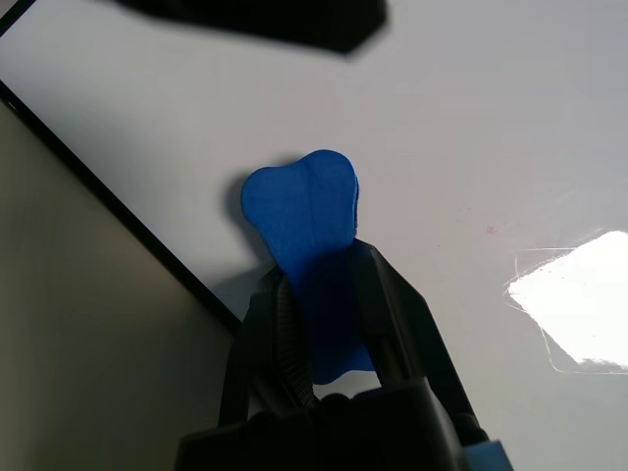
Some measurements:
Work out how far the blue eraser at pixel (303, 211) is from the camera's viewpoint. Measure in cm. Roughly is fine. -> About 13 cm.
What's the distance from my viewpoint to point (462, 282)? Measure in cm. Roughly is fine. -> About 16 cm.
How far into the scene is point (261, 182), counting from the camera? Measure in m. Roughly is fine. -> About 0.14 m.
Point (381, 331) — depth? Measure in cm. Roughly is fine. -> About 9 cm.
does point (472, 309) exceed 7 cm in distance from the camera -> Yes.
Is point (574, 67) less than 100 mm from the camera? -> No.
